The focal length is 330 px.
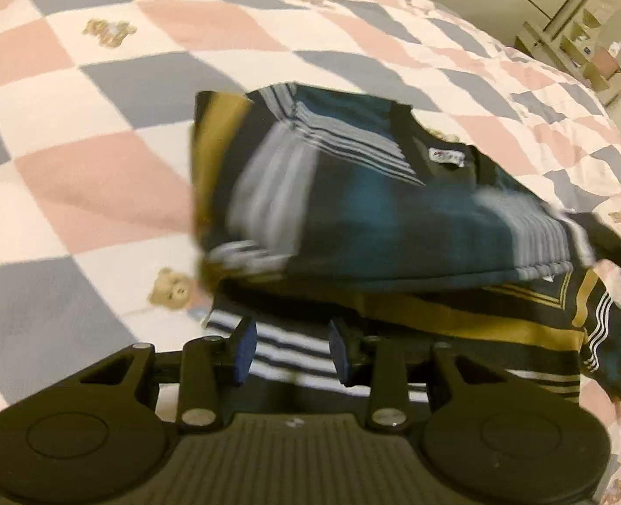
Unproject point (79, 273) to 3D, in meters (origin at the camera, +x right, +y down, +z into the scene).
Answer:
(-0.175, 0.017, 0.201)

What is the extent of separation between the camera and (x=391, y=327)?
0.26m

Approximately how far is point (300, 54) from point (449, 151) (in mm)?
232

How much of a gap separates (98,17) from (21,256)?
331mm

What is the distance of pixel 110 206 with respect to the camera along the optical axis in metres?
0.23

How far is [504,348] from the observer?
0.911 feet

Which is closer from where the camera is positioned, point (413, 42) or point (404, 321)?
point (404, 321)

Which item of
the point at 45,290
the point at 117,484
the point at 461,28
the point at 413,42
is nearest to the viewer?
the point at 117,484

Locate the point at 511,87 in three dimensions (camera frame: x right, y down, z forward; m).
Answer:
(0.498, -0.396, 0.603)

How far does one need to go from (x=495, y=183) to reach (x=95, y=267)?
0.46m

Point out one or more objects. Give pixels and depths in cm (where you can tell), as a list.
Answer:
- striped sweater [387,211]
- checkered bedspread [83,150]: 23.6 cm

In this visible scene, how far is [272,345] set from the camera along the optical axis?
0.703 feet

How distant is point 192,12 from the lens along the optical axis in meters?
0.33

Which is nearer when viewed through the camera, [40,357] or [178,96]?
[40,357]

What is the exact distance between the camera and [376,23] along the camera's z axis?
1.633 feet

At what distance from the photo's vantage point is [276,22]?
38.5cm

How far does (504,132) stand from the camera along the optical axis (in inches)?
18.36

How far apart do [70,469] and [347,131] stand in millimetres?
331
